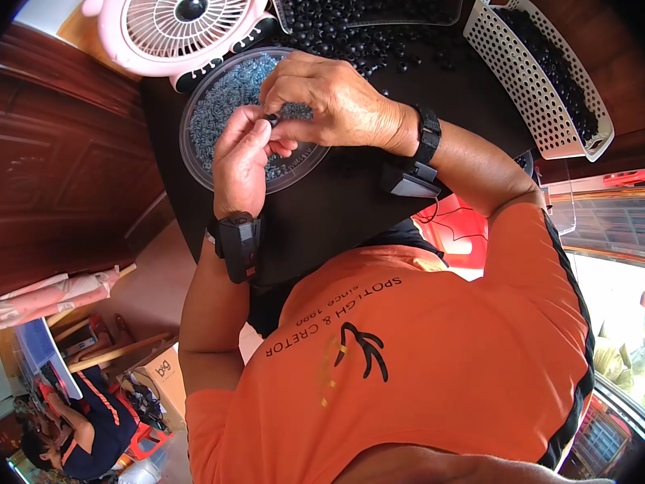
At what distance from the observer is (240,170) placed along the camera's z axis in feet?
0.69

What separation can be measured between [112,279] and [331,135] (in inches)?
55.94

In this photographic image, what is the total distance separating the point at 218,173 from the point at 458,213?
947mm

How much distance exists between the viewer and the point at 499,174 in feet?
0.73

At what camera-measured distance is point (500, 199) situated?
0.24 metres

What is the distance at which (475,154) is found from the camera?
0.22m

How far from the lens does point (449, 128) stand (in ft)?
0.74

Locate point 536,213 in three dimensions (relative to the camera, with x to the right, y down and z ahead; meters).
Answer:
(0.237, -0.033, 0.194)

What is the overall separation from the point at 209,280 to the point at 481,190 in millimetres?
335

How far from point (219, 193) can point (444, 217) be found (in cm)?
89.0

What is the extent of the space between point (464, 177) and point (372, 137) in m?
0.12

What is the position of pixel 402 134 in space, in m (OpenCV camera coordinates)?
(0.079, -0.105, 0.216)

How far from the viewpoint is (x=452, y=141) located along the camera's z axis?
22.3 centimetres

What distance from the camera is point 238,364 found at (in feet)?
1.00

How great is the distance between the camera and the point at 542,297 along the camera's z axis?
0.434 ft

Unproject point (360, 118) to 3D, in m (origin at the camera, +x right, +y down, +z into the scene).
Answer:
(0.033, -0.107, 0.193)

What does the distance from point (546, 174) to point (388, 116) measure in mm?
695

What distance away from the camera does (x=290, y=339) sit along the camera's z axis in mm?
256
